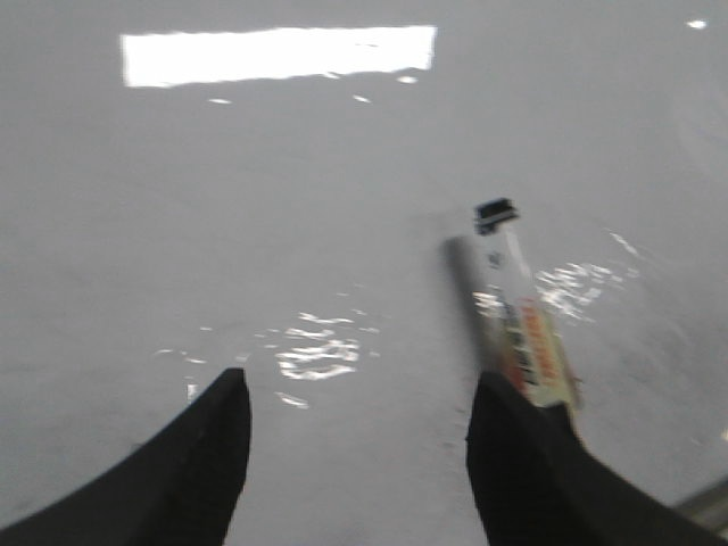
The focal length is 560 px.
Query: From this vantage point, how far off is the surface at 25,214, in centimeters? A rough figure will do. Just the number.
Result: 17
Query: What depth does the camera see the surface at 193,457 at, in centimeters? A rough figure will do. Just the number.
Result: 8
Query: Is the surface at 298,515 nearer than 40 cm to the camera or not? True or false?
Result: True
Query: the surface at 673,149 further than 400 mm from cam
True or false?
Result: False
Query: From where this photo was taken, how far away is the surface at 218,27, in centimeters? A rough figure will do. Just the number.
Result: 20
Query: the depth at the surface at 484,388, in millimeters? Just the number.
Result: 105
